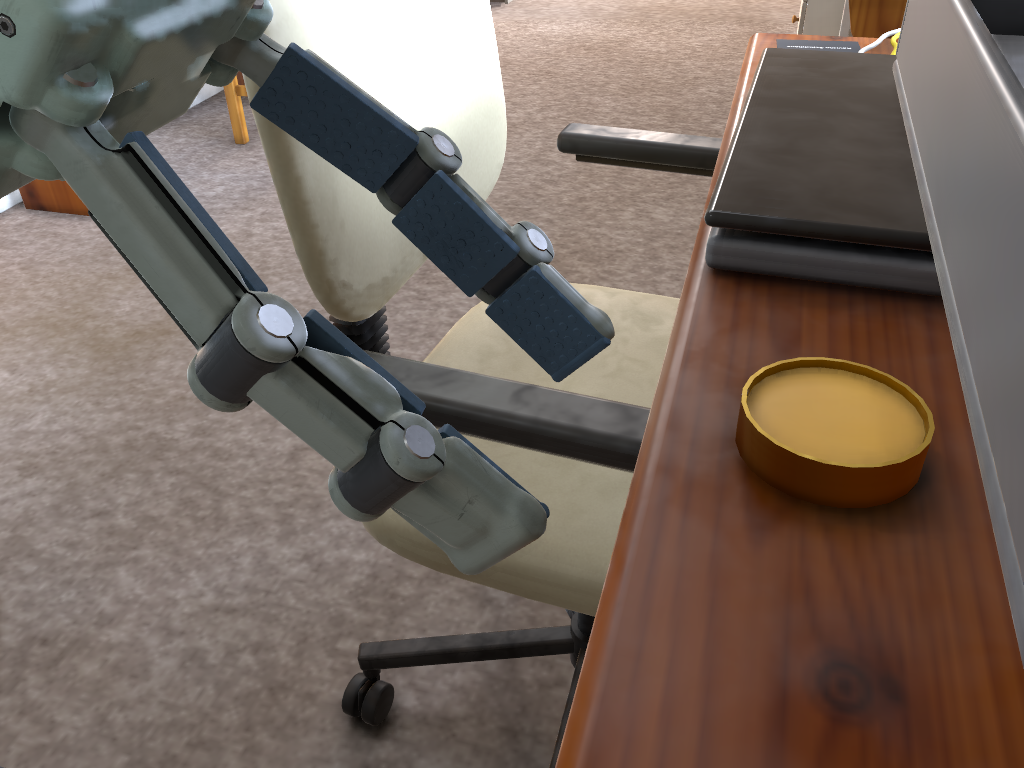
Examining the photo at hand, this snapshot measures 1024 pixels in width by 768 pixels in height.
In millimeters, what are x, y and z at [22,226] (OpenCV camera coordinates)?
(-1279, -412, 2290)

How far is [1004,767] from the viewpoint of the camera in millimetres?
268

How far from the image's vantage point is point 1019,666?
0.974 ft

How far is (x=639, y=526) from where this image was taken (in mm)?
356

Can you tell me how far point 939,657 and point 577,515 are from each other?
40.5 centimetres

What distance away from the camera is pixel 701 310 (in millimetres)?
494

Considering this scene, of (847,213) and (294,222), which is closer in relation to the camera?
(847,213)

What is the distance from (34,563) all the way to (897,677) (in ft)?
4.345

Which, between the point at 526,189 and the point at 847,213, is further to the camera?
the point at 526,189

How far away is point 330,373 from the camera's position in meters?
0.189

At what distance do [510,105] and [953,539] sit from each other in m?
2.862

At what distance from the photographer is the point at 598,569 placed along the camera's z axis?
0.661 metres

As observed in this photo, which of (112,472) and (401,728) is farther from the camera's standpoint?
(112,472)

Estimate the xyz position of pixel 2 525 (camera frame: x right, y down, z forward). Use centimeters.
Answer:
(-79.8, 22.2, 137.2)

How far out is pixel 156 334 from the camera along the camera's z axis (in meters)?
1.831

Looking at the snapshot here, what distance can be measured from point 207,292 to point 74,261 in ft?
7.186

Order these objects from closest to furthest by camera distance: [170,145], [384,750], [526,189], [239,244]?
[384,750] < [239,244] < [526,189] < [170,145]

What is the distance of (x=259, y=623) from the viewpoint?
3.945ft

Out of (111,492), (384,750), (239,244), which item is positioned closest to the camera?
(384,750)

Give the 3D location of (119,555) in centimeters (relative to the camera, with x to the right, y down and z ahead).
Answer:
(-58.8, 25.7, 131.4)

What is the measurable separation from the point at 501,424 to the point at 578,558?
17.7cm

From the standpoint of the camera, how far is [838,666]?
0.980 feet

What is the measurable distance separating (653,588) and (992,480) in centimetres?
21.2
